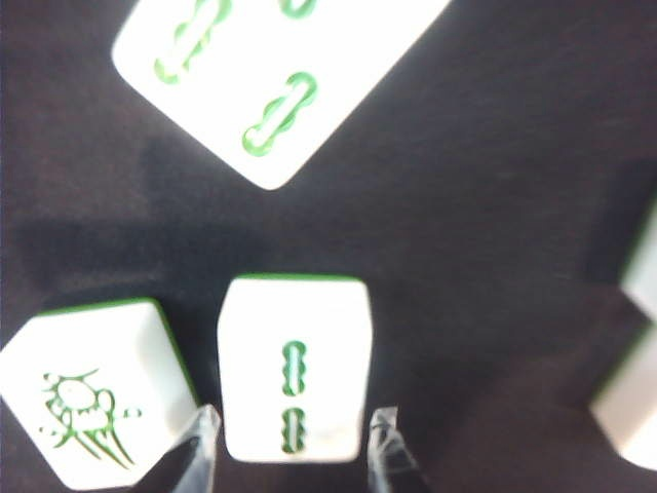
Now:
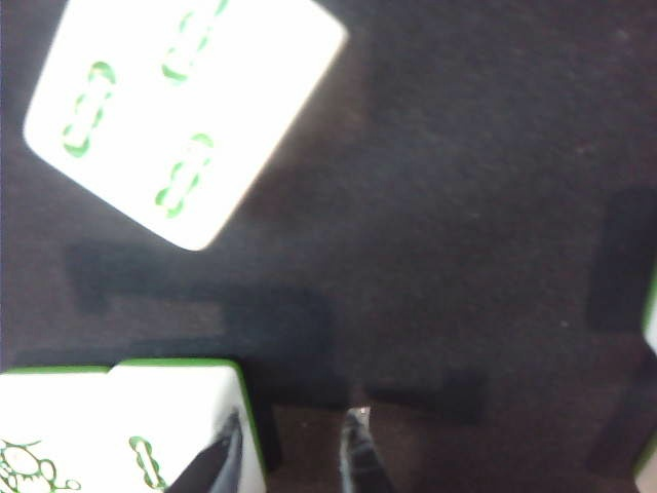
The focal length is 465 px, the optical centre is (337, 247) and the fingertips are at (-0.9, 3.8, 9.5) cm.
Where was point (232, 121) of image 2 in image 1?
[339, 63]
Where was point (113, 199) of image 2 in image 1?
[196, 133]
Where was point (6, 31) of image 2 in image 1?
out of view
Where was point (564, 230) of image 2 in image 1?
[579, 193]
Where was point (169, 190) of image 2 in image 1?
[260, 127]
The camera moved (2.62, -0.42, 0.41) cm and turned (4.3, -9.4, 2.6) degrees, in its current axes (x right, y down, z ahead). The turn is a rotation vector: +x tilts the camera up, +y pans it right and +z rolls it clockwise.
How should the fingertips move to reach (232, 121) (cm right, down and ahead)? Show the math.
In image 1: (339, 63)
Lens distortion: small
Without the rotation = (339, 63) rotated by (-4.3, 9.4, -2.6) degrees = (407, 99)
Disparity in x = 407 - 232 = 175 px
Pixels from centre = 407 - 337 = 70 px
Depth = (focal length * move right - pixels from centre * move ahead) / disparity = (465 * 2.62 - 70 * 0.41) / 175 = (1218.3 - 28.7) / 175 = 1189.6 / 175 = 6.8 cm
Right of the camera = (x - centre x) * depth / focal length = (232 - 337) * 6.8 / 465 = -1.5 cm
Down from the camera = (y - centre y) * depth / focal length = (121 - 247) * 6.8 / 465 = -1.8 cm
From the fingertips = (right, down, depth) - fingertips = (-1.5, -1.8, 6.8) - (-0.9, 3.8, 9.5) = (-0.6, -5.6, -2.7) cm
Would closing now pinch that exact spot? no
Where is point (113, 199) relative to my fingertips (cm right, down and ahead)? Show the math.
In image 1: (196, 133)
Lens distortion: small
Without the rotation = (196, 133) rotated by (-4.3, 9.4, -2.6) degrees = (274, 177)
Disparity in x = 274 - 113 = 161 px
Pixels from centre = 274 - 337 = -63 px
Depth = (focal length * move right - pixels from centre * move ahead) / disparity = (465 * 2.62 - (-63) * 0.41) / 161 = (1218.3 - (-25.83)) / 161 = 1244.13 / 161 = 7.7 cm
Right of the camera = (x - centre x) * depth / focal length = (113 - 337) * 7.7 / 465 = -3.7 cm
Down from the camera = (y - centre y) * depth / focal length = (199 - 247) * 7.7 / 465 = -0.8 cm
From the fingertips = (right, down, depth) - fingertips = (-3.7, -0.8, 7.7) - (-0.9, 3.8, 9.5) = (-2.8, -4.6, -1.8) cm
Would closing now pinch that exact spot? no
